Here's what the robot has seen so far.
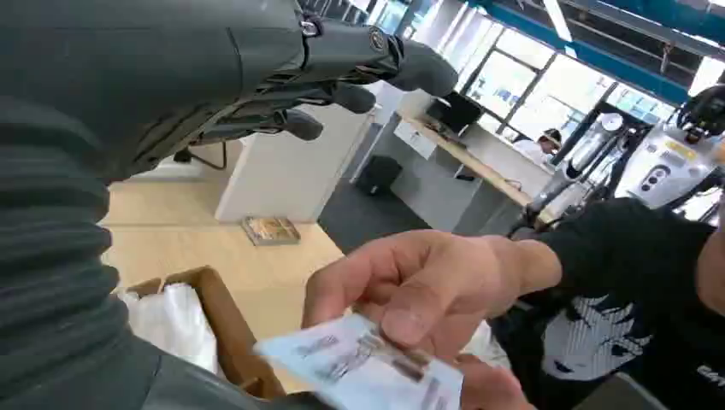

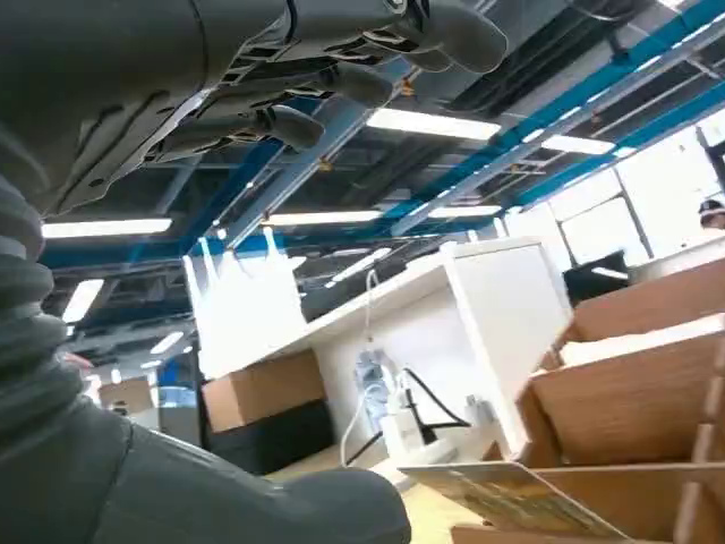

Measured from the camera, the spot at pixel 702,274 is 24.7 cm away.
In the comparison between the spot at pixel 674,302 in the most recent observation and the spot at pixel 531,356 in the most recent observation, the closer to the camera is the spot at pixel 674,302 in the most recent observation.
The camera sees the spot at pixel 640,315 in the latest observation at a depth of 27.2 cm.
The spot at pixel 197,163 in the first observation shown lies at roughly 60.6 cm from the camera.
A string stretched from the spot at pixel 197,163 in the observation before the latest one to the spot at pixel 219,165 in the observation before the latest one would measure 3.9 cm.
